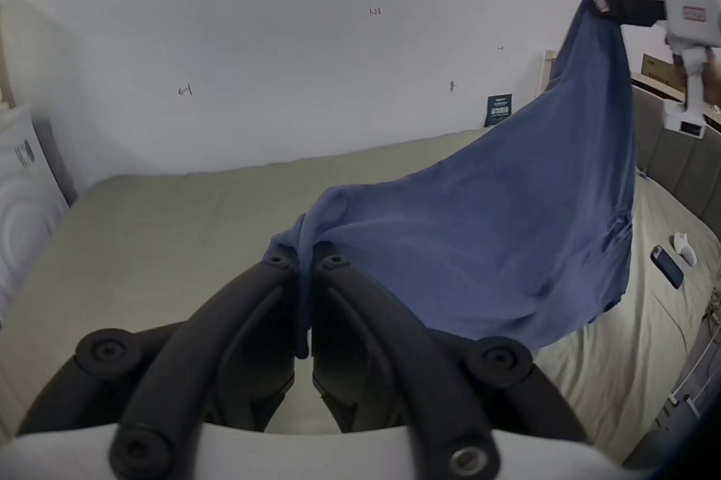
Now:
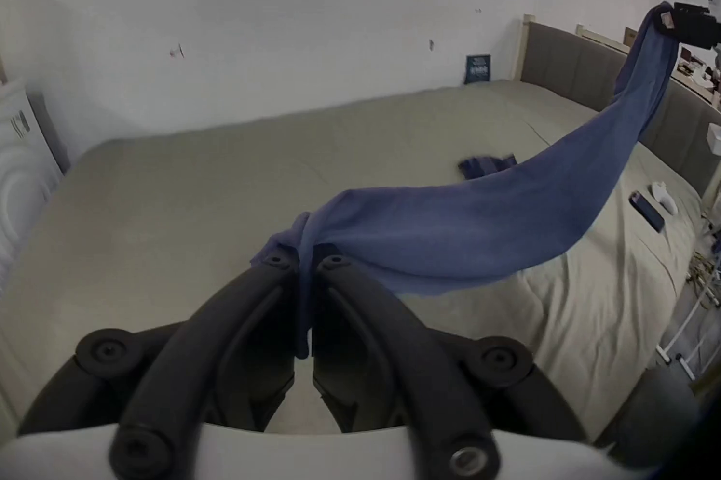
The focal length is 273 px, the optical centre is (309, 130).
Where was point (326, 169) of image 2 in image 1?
hidden
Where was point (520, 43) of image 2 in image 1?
[542, 81]
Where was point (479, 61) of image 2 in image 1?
[500, 101]
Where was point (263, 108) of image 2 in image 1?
[274, 152]
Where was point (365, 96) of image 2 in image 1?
[381, 141]
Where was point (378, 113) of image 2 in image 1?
[394, 163]
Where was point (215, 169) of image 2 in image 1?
[219, 222]
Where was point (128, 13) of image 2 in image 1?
[136, 47]
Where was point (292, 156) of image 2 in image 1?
[300, 212]
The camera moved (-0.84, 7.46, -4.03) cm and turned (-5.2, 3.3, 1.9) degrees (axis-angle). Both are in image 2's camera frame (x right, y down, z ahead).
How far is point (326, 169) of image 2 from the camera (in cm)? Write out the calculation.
Match in image 1: hidden, so can't triangulate
Depth ≈ 64.5 cm
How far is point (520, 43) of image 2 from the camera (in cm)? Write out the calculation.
Match in image 1: (542, 81)
Lens distortion: too large to triangulate
Depth ≈ 109.7 cm
